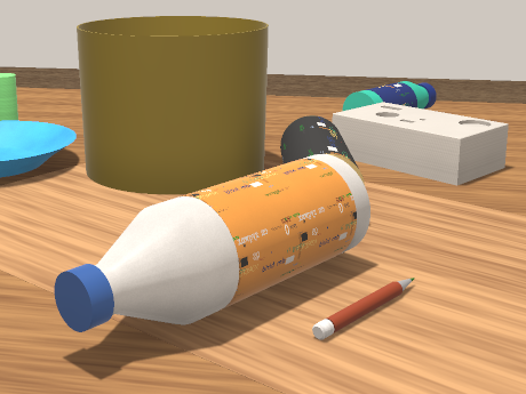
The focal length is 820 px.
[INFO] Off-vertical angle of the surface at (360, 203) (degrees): 16°
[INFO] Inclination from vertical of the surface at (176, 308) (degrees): 28°
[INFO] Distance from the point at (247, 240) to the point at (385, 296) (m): 0.089 m
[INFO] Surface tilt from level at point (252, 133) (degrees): 89°
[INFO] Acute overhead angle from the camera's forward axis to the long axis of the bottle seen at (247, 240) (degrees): 41°
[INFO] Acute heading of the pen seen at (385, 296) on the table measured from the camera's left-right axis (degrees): 49°
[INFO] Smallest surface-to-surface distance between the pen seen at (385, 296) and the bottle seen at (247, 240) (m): 0.039 m
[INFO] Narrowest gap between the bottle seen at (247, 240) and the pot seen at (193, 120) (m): 0.118 m
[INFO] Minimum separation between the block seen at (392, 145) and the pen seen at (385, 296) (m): 0.215 m
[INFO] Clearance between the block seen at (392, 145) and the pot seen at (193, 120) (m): 0.071 m
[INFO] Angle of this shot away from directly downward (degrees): 72°
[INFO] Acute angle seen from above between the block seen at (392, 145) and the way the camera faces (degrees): 46°
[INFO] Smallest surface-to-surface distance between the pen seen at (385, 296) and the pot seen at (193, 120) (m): 0.219 m
